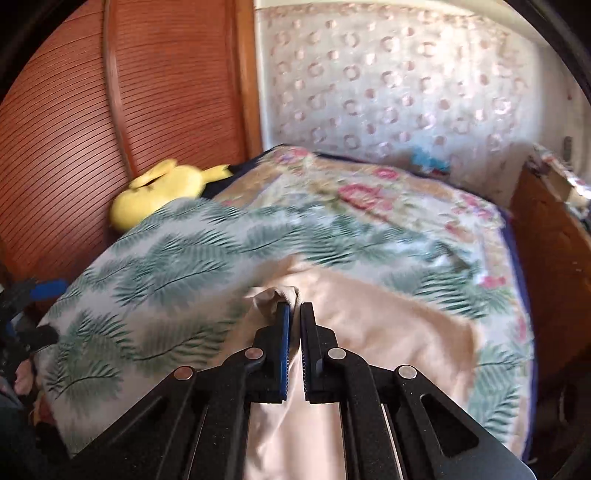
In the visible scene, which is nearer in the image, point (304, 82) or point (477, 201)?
point (477, 201)

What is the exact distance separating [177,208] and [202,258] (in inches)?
7.43

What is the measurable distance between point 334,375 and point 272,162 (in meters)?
1.261

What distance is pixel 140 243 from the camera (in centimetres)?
35.3

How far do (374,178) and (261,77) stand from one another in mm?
1520

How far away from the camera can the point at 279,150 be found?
1.309 meters

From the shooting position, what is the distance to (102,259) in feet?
1.054

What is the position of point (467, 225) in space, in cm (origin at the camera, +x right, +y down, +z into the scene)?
(77.3, -11.8, 79.9)

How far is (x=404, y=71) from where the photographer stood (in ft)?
3.755

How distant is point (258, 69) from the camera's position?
5.197 ft

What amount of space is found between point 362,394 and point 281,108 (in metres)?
2.213

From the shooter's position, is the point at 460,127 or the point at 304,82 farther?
the point at 304,82

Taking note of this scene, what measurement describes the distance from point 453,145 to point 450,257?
1.298m

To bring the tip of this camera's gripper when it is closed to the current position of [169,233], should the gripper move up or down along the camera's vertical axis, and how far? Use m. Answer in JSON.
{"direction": "up", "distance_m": 0.069}

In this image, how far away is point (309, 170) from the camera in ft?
3.871

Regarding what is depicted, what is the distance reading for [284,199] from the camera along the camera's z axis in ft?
3.088

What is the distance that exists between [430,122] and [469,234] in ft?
3.652

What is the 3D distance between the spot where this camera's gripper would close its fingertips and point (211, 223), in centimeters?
30.6

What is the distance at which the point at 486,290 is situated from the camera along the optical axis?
20.22 inches

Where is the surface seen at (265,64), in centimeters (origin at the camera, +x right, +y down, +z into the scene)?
(-25.2, -169.7, 154.6)

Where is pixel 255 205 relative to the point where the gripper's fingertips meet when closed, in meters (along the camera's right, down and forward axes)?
(-0.151, -0.218, 0.748)

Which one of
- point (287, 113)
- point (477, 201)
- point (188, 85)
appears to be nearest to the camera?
point (188, 85)

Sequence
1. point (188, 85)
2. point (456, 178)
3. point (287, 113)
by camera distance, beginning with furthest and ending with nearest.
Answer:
point (287, 113), point (456, 178), point (188, 85)

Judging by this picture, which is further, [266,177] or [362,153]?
[362,153]

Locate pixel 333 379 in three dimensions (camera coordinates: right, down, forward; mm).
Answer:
(14, 43, 68)

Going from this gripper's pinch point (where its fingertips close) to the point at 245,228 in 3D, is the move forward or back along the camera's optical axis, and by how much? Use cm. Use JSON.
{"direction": "forward", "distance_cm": 24.1}

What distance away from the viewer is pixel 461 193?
0.990 metres
